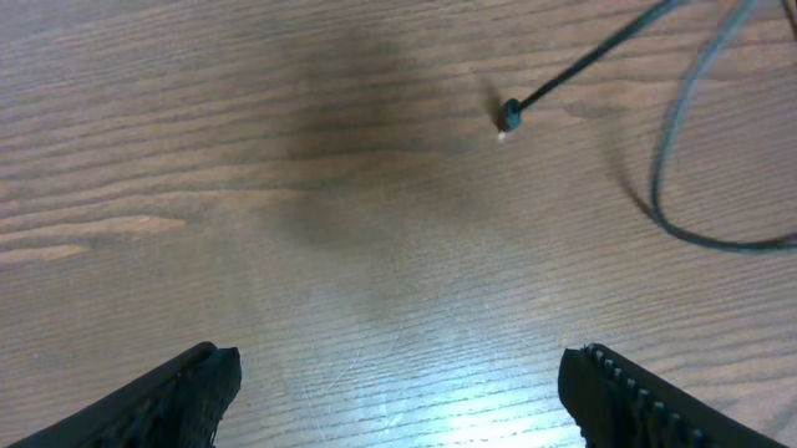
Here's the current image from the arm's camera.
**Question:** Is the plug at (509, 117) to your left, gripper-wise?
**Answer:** no

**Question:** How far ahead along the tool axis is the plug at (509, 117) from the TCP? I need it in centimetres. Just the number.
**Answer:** 17.9

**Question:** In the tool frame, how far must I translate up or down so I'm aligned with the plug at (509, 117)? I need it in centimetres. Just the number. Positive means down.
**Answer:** -2.3

